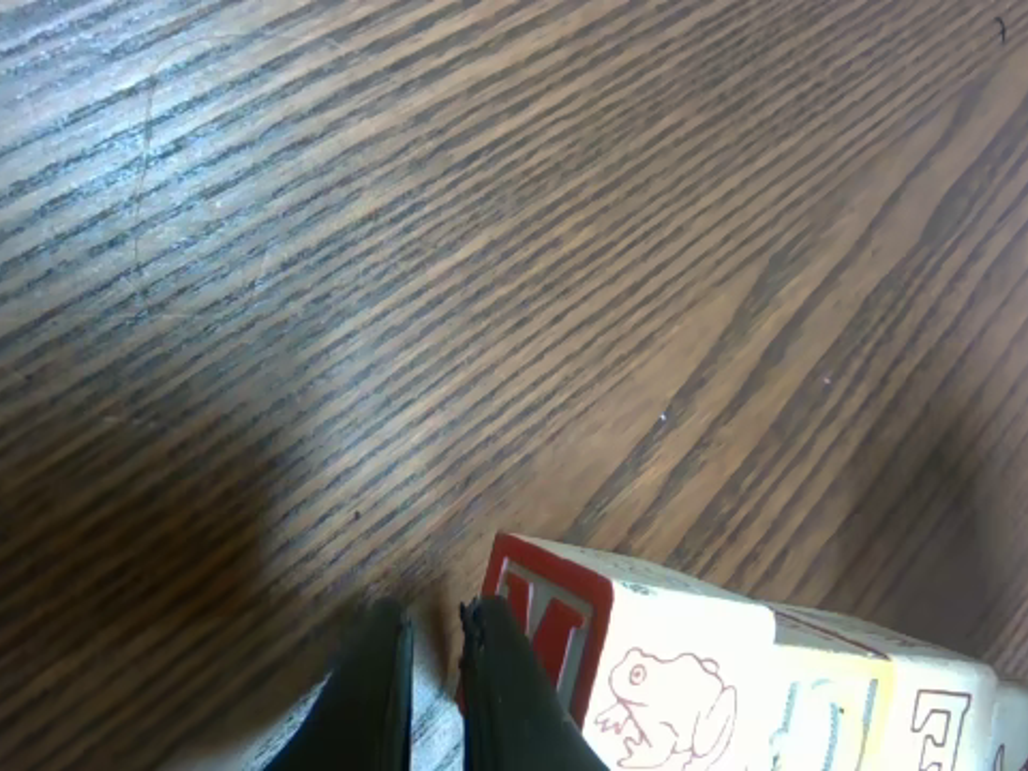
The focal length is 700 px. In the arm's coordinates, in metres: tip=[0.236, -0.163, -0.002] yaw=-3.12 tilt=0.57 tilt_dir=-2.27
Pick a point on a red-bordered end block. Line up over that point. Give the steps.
Red-bordered end block: pixel (553, 624)
Spot straight below the gripper: (391, 604)
Error right in the picture ≈ 0.015 m
Error up in the picture ≈ 0.004 m
Picture right, in the arm's axes = (cos(yaw), sin(yaw)) = (cos(-3.12), sin(-3.12)) = (-1.000, -0.022)
Picture up, in the arm's axes = (-sin(yaw), cos(yaw)) = (0.022, -1.000)
Move = error right × picture right + error up × picture up = 0.015 × (-1.000, -0.022) + 0.004 × (0.022, -1.000) = (-0.015, -0.004) m
Target = tip + move = (0.236, -0.163) + (-0.015, -0.004) = (0.221, -0.167) m
Distance to move = √((-0.015)² + (-0.004)²) = 0.016 m
Lined up already (within 0.02 m)? 0.016 < 0.02, so yes
